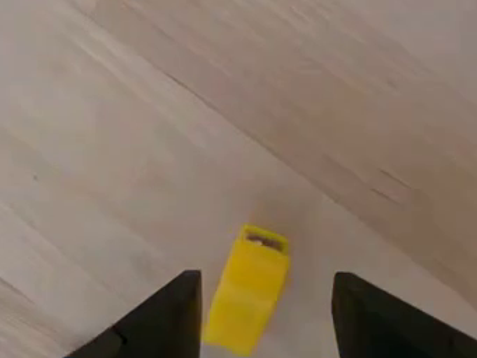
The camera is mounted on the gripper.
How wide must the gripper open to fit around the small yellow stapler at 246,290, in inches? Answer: 0.7
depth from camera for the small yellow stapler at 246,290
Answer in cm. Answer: 12.9
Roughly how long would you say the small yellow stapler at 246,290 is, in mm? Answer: 38
